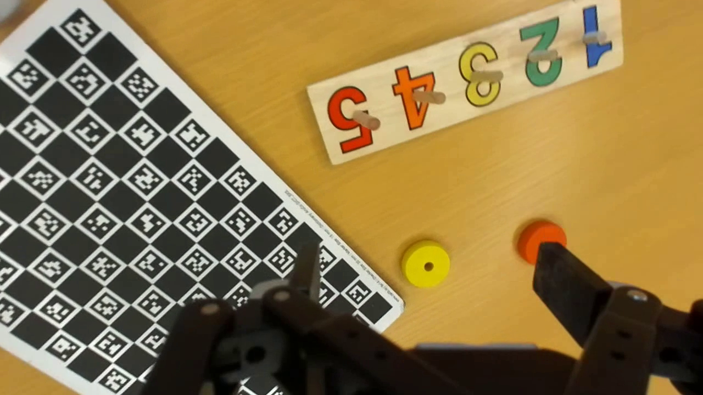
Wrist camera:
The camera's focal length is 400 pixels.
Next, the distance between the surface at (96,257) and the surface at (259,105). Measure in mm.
141 mm
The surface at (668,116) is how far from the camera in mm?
313 mm
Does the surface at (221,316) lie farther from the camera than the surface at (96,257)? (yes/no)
no
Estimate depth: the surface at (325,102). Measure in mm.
254 mm
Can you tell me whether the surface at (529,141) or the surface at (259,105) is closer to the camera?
the surface at (259,105)
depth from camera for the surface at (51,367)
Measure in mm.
265 mm
